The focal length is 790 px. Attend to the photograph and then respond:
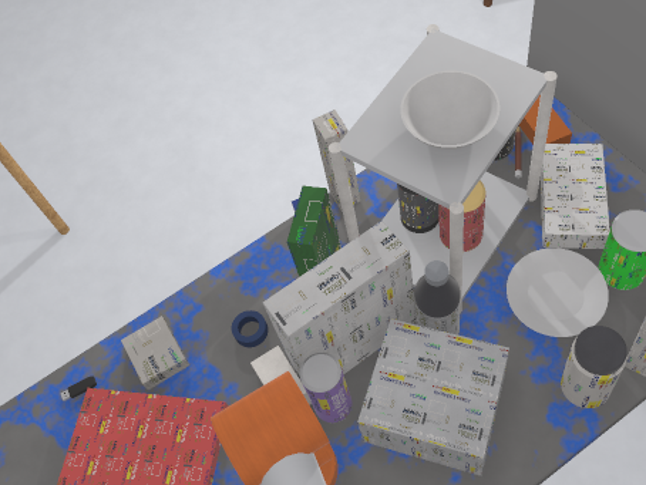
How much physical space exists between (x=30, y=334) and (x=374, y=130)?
4.519ft

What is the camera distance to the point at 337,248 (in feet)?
3.927

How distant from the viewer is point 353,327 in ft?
3.393

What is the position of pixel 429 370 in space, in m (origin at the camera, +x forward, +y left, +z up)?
(1.021, -0.138, -0.166)

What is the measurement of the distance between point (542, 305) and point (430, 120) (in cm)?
34.4

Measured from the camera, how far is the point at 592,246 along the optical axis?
3.827ft

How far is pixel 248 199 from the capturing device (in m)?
2.150

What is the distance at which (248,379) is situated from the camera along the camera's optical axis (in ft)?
3.764

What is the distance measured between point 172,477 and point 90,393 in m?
0.183

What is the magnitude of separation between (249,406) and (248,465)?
51mm

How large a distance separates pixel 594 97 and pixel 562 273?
321 millimetres

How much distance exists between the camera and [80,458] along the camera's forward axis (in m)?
1.099

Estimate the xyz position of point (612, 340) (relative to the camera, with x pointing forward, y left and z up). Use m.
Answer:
(0.957, -0.354, -0.120)

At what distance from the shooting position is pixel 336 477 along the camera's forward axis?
3.449ft

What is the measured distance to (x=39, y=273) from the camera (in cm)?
212.4

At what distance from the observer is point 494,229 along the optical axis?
3.939ft

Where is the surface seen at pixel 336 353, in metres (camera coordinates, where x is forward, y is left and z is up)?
(1.060, -0.018, -0.149)
